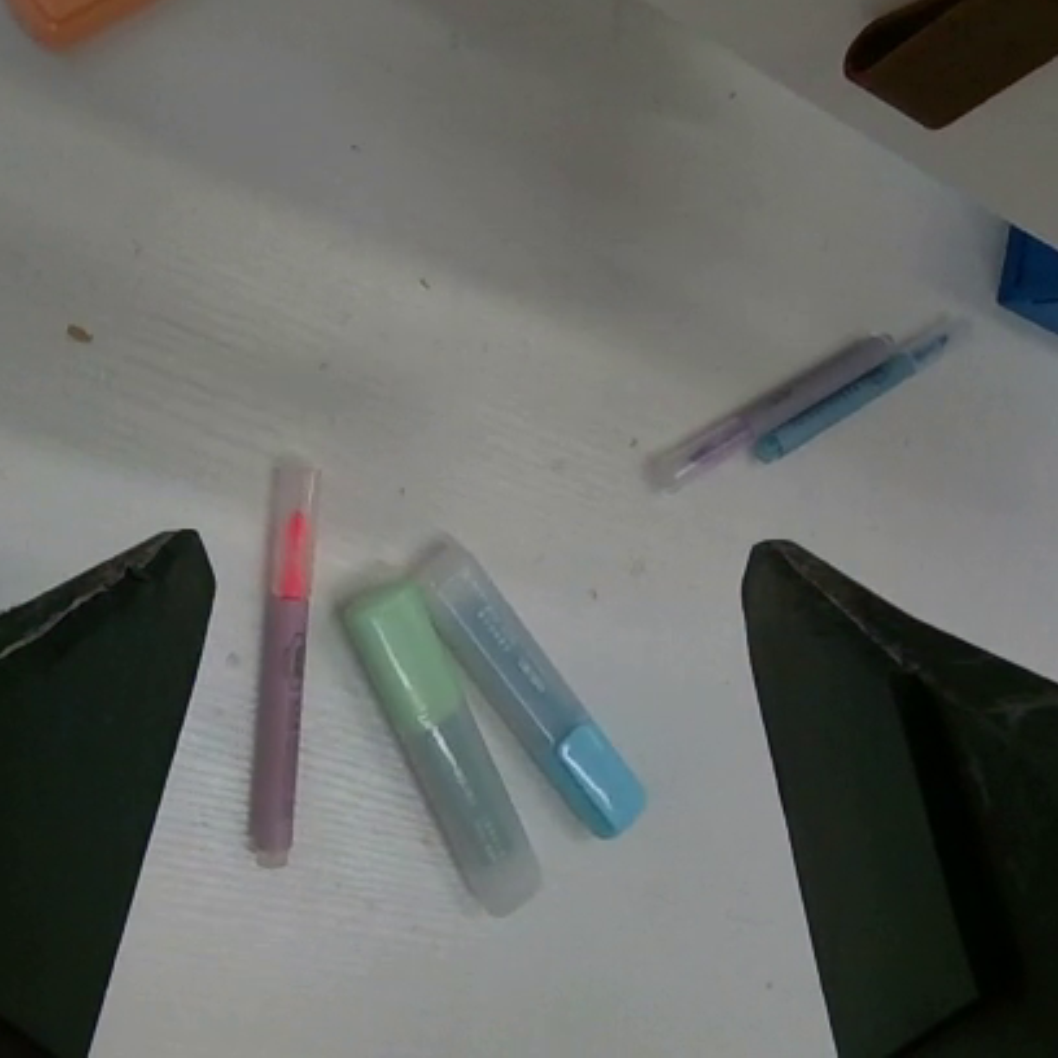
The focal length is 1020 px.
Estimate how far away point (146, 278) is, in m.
0.29
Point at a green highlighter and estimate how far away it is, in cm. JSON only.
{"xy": [431, 735], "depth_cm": 31.8}
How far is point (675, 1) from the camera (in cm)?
18.9
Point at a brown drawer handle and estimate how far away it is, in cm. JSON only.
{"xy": [976, 35], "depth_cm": 16.1}
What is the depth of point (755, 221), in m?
0.39
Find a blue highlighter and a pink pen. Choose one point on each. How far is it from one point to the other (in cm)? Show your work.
Blue highlighter: pixel (535, 696), depth ~ 33.6 cm
Pink pen: pixel (283, 683), depth ~ 30.5 cm
Offset in the image plane ~ 7.7 cm
Depth offset = 33.6 - 30.5 = 3.1 cm
Distance = sqrt(offset in the image plane**2 + depth offset**2) = sqrt(7.7**2 + 3.1**2) = 8.3 cm
